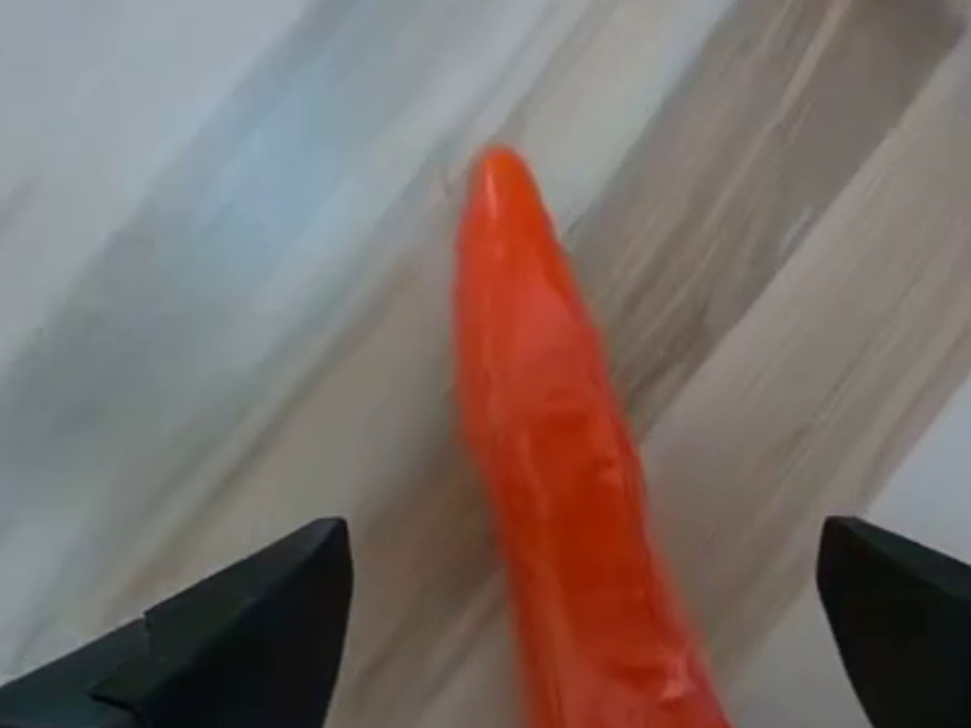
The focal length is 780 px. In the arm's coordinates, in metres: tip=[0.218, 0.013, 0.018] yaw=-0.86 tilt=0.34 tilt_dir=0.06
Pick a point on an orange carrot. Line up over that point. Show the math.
Orange carrot: at (577, 560)
Spot straight below the gripper: (567, 543)
Error right in the image ≈ 0.002 m
Error up in the image ≈ -0.003 m
Image right, in the arm's axes = (cos(yaw), sin(yaw)) = (cos(-0.86), sin(-0.86)) = (0.652, -0.758)
Image up, in the arm's axes = (-sin(yaw), cos(yaw)) = (0.758, 0.652)
Move = error right × image right + error up × image up = 0.002 × (0.652, -0.758) + (-0.003) × (0.758, 0.652) = (-0.001, -0.003) m
Goal = tip + move = (0.218, 0.013) + (-0.001, -0.003) = (0.217, 0.010) m
Length of the move = √((-0.001)² + (-0.003)²) = 0.003 m
Lined up before the move (within 0.02 m)? 0.003 < 0.02, so yes
